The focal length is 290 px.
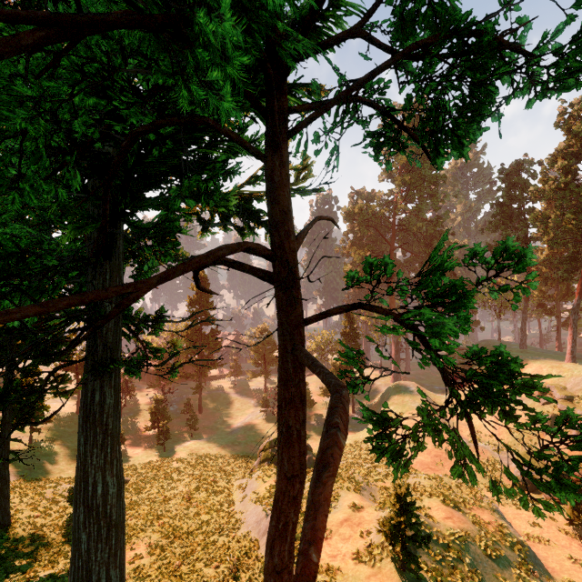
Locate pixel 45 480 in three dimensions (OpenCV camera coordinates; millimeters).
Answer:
(-22414, 17277, 26516)

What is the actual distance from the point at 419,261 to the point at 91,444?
63.0m

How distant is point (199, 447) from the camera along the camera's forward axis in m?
35.6

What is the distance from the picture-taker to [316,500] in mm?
953

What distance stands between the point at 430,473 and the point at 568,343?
23.8 metres

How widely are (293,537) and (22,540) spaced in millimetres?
24363

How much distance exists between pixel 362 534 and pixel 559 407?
1011 inches

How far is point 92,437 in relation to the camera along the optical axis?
11016mm

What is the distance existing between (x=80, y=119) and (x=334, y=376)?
364 centimetres

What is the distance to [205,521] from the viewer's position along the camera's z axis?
62.6ft

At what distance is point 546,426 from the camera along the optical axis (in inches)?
182

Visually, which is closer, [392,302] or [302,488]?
[302,488]

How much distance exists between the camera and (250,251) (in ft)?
11.7

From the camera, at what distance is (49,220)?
14875mm

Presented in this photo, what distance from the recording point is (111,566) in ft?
35.8

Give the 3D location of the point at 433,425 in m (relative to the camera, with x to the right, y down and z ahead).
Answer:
(1.65, 1.56, 3.38)

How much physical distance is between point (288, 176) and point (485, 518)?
23.0 metres

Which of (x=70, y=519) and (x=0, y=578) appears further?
(x=70, y=519)

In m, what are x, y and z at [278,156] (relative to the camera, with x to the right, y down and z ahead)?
(-0.17, -1.82, 3.94)

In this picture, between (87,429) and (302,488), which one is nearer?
(302,488)

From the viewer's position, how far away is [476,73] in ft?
12.5

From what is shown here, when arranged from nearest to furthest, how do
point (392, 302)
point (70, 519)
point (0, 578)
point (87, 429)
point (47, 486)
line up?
point (87, 429), point (0, 578), point (70, 519), point (47, 486), point (392, 302)

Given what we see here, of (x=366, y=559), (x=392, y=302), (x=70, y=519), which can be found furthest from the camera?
(x=392, y=302)
